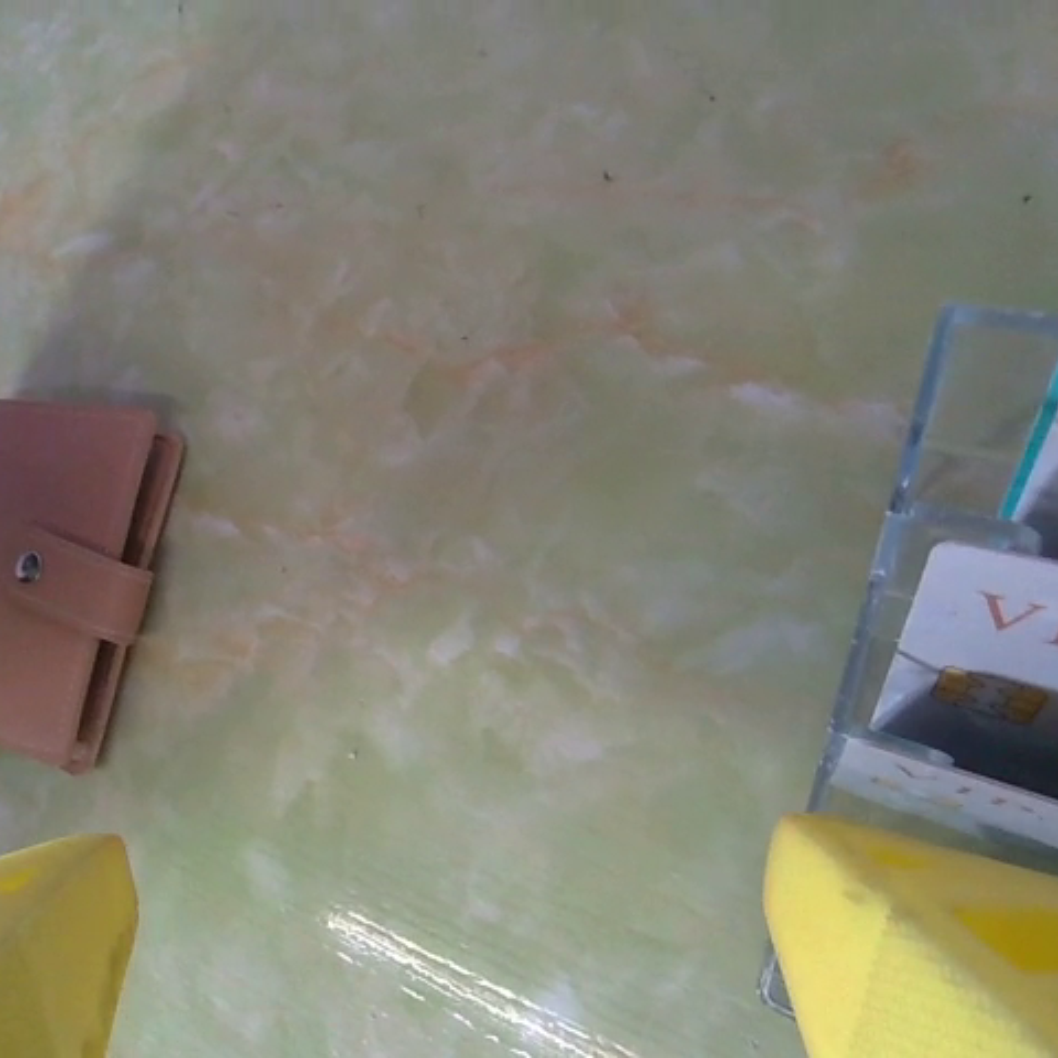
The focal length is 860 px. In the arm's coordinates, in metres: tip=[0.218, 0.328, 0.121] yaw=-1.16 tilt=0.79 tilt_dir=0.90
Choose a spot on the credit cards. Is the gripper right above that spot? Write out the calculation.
Credit cards: at (1032, 640)
Where the gripper would land: (661, 799)
Error right in the image: about 0.061 m
Error up in the image: about 0.022 m
Image right, in the arm's axes = (cos(yaw), sin(yaw)) = (cos(-1.16), sin(-1.16)) = (0.399, -0.917)
Image up, in the arm's axes = (-sin(yaw), cos(yaw)) = (0.917, 0.399)
Move = error right * image right + error up * image up = 0.061 * (0.399, -0.917) + 0.022 * (0.917, 0.399) = (0.045, -0.047) m
Target = tip + move = (0.218, 0.328) + (0.045, -0.047) = (0.263, 0.281) m
Length of the move = sqrt(0.045^2 + (-0.047)^2) = 0.065 m
Lined up (within 0.02 m)? 0.065 >= 0.02, so no
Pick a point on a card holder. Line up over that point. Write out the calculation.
Card holder: at (51, 576)
Where the gripper would land: (661, 799)
Error right in the image: about -0.164 m
Error up in the image: about 0.063 m
Image right, in the arm's axes = (cos(yaw), sin(yaw)) = (cos(-1.16), sin(-1.16)) = (0.399, -0.917)
Image up, in the arm's axes = (-sin(yaw), cos(yaw)) = (0.917, 0.399)
Move = error right * image right + error up * image up = -0.164 * (0.399, -0.917) + 0.063 * (0.917, 0.399) = (-0.008, 0.176) m
Target = tip + move = (0.218, 0.328) + (-0.008, 0.176) = (0.210, 0.504) m
Length of the move = sqrt((-0.008)^2 + 0.176^2) = 0.176 m
Lined up before the move (within 0.02 m)? 0.176 >= 0.02, so no
